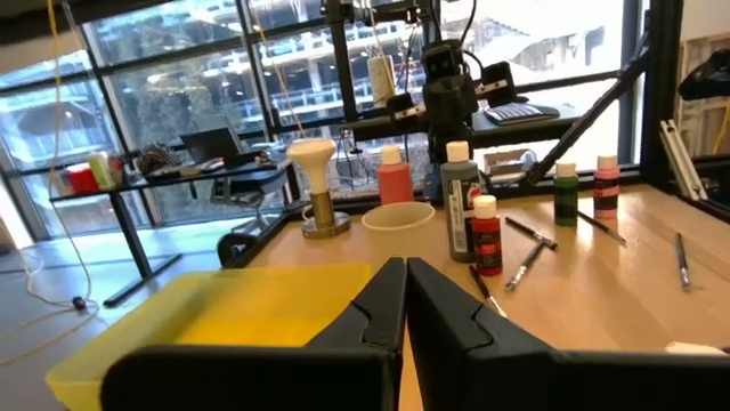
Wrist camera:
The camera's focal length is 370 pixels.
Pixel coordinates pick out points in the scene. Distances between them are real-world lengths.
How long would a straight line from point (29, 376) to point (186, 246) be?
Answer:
157.1cm.
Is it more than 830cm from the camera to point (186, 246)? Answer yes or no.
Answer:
No.
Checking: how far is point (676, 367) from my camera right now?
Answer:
3.4cm.
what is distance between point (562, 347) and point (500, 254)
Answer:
14.9cm.
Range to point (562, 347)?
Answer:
33.2cm.
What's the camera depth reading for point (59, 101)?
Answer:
364.0cm.
